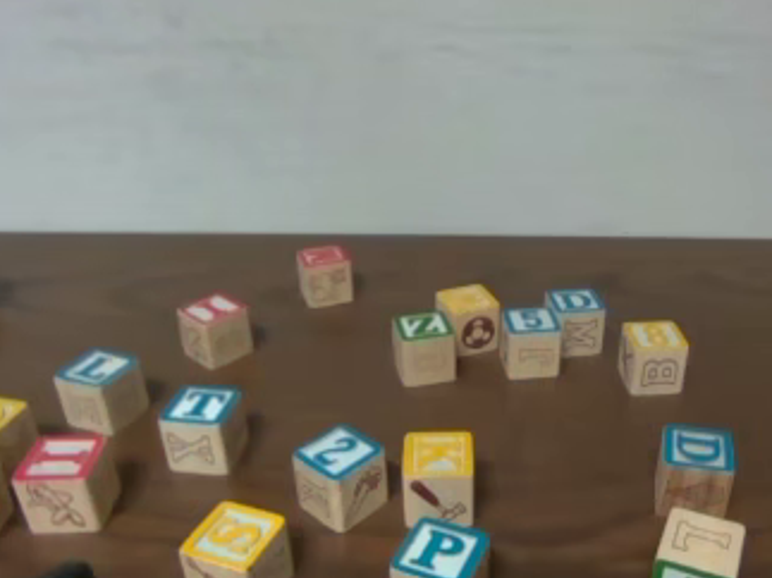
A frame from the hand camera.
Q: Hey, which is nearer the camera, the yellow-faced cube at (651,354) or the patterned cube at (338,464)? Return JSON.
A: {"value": "patterned cube"}
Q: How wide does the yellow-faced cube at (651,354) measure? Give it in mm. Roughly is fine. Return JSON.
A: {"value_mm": 36}
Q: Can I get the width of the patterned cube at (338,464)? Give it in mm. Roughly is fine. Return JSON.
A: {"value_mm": 43}
